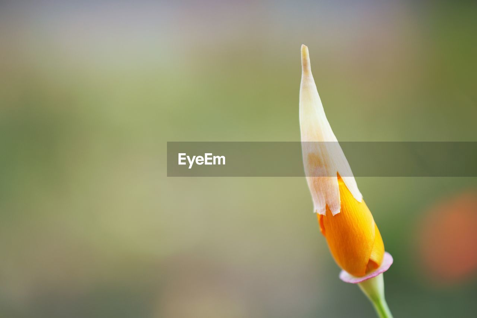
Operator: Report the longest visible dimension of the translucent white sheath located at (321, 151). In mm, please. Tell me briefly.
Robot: It's 25 mm long.
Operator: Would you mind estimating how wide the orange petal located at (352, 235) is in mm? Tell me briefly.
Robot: Around 8 mm across.
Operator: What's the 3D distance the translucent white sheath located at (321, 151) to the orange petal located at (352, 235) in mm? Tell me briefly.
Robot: Straight line: 14 mm.
